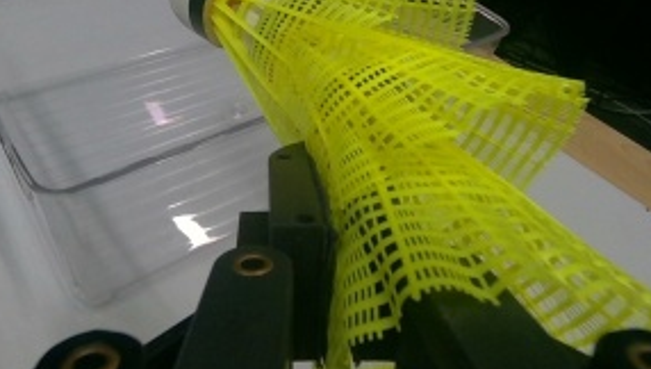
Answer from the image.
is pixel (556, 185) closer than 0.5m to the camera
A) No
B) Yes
B
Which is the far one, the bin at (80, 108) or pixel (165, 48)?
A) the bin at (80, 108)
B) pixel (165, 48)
B
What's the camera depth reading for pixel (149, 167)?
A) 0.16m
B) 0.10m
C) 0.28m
A
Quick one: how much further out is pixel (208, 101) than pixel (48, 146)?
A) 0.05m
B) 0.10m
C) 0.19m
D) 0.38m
A
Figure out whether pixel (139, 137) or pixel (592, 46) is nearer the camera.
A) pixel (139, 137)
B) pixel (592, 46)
A
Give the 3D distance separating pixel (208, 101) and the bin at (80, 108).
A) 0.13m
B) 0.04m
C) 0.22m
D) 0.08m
D
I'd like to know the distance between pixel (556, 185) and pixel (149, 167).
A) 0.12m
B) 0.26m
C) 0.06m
B
